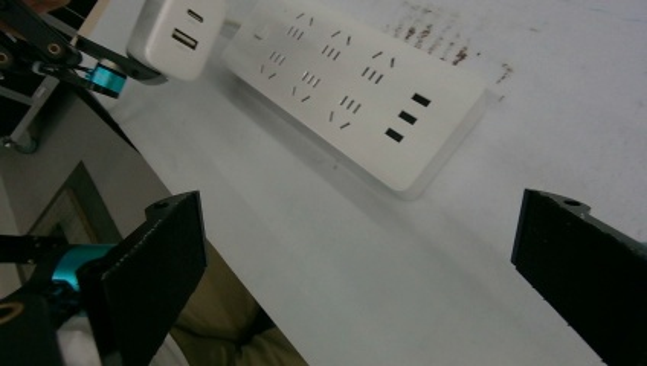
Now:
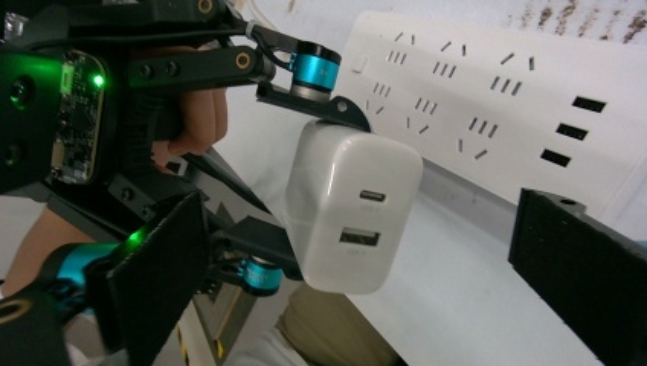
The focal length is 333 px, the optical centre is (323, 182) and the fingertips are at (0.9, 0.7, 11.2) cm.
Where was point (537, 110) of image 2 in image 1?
[389, 98]
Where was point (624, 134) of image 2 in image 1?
[437, 125]
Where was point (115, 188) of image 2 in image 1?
out of view
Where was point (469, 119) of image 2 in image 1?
[341, 96]
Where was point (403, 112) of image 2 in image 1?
[291, 81]
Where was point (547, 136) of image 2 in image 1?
[391, 118]
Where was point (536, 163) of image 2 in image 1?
[381, 138]
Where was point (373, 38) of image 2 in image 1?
[278, 11]
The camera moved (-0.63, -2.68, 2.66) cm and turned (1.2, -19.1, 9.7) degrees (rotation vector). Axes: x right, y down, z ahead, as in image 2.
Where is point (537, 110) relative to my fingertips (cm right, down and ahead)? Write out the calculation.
In image 1: (389, 98)
Lens distortion: small
With the camera's turn undone = (389, 98) rotated by (-1.2, 19.1, -9.7) degrees = (499, 74)
Disparity in x = 499 - 537 = -38 px
Pixels from centre = 499 - 323 = 176 px
Depth = (focal length × move right - pixels from centre × move ahead) / disparity = (333 × (-0.63) - 176 × 2.66) / (-38) = (-209.79 - 468.16) / (-38) = -677.95 / (-38) = 17.8 cm
Right of the camera ≈ 11.6 cm
Down from the camera ≈ -3.9 cm
Offset = (right, down, depth) - fingertips = (11.6, -3.9, 17.8) - (0.9, 0.7, 11.2) = (10.7, -4.6, 6.6) cm
Between the fingers? no
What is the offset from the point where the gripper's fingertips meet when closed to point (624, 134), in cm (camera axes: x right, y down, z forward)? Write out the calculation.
In image 1: (437, 125)
Lens distortion: small
With the camera's turn undone = (437, 125) rotated by (-1.2, 19.1, -9.7) degrees = (567, 90)
Disparity in x = 567 - 624 = -57 px
Pixels from centre = 567 - 323 = 244 px
Depth = (focal length × move right - pixels from centre × move ahead) / disparity = (333 × (-0.63) - 244 × 2.66) / (-57) = (-209.79 - 649.04) / (-57) = -858.83 / (-57) = 15.1 cm
Right of the camera ≈ 13.8 cm
Down from the camera ≈ -2.2 cm
Offset = (right, down, depth) - fingertips = (13.8, -2.2, 15.1) - (0.9, 0.7, 11.2) = (12.9, -2.9, 3.9) cm
Between the fingers? no
